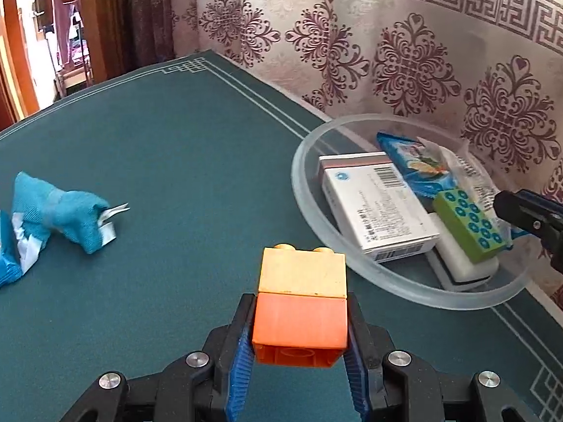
Can you estimate how far the blue snack packet near column 422, row 167 is from the orange block near column 294, row 328? Report lengths in mm.
205
In this image, is the orange block near column 294, row 328 narrower than 19 millimeters? (Y/N)
N
